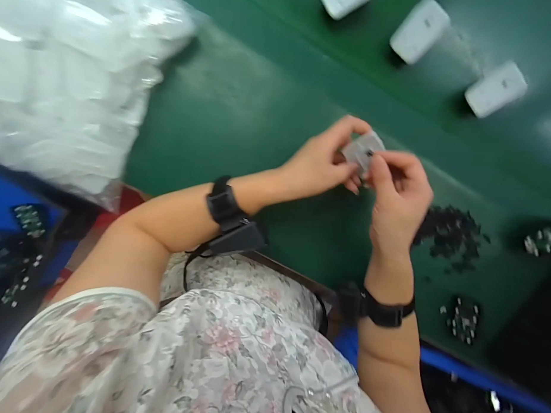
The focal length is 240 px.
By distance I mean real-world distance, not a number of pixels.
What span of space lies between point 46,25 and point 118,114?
113 millimetres

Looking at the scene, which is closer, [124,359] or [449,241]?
[124,359]

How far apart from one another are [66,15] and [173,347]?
1.203ft

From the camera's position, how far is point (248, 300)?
0.272 m

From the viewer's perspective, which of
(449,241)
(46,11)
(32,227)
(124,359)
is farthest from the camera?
(32,227)

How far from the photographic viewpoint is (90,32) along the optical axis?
268mm

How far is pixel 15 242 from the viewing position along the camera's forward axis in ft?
1.456

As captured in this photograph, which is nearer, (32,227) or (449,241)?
(449,241)

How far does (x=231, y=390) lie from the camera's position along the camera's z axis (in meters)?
0.180

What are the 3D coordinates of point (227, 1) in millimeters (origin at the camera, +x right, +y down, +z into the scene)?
(-74, -312, 361)

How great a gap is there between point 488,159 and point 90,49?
1401mm

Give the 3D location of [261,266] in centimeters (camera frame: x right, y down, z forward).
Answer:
(-2.4, 10.6, 41.6)

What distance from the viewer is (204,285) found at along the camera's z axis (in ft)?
1.222

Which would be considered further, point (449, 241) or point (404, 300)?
point (449, 241)

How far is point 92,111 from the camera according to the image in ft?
0.940

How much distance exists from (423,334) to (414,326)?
100 mm

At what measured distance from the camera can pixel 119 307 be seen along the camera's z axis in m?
0.193

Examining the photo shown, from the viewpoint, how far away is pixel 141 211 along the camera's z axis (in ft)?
0.927

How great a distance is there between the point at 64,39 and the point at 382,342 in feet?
1.810

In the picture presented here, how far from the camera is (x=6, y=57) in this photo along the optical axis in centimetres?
26.7

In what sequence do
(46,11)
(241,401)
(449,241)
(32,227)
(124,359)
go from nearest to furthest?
1. (124,359)
2. (241,401)
3. (46,11)
4. (449,241)
5. (32,227)

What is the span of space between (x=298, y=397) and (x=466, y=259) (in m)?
0.346

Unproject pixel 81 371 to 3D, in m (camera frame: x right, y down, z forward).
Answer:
(-0.119, 0.101, 0.145)
